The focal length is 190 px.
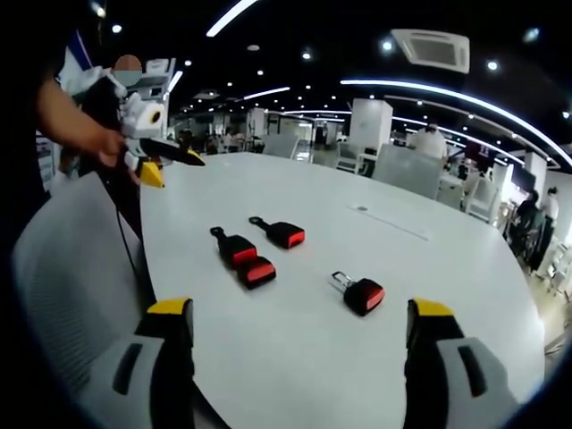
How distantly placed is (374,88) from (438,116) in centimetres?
224.5

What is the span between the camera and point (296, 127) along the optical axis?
5.91 metres

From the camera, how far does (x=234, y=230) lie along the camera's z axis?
41.5 cm

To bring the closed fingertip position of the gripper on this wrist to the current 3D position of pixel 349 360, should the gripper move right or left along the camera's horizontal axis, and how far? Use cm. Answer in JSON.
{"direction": "right", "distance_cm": 6.2}

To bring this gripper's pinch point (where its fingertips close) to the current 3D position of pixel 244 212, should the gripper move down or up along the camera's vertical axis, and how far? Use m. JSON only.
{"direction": "up", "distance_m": 0.080}

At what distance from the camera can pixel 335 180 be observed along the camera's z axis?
0.96 meters

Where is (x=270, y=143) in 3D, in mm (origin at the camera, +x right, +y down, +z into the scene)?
(-237, -791, 1866)

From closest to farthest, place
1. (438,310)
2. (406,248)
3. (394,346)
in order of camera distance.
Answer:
(438,310) → (394,346) → (406,248)

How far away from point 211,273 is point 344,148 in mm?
3418

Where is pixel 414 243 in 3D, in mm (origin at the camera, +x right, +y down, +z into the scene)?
(320, 65, 423)

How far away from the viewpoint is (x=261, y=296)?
0.25 metres

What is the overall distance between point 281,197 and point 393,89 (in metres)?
5.16

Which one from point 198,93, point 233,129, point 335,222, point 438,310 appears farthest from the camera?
point 233,129

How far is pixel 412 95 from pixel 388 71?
4.200ft

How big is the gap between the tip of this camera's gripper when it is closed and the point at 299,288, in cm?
15.6

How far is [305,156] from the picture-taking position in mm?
5528

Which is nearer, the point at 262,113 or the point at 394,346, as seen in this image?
the point at 394,346

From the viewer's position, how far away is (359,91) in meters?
4.31

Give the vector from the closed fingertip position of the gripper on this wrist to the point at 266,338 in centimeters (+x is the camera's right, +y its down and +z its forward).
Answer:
(-3.5, 8.0, 6.6)

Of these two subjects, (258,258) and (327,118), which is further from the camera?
(327,118)

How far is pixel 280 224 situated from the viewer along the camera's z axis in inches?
15.68

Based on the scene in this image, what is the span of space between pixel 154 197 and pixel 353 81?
4.98m

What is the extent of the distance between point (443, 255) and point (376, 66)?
170.13 inches

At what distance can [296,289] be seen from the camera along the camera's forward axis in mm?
273

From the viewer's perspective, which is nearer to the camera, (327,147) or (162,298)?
(162,298)

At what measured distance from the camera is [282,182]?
2.697 feet

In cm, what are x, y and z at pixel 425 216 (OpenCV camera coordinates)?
(53.1, -0.8, 62.1)
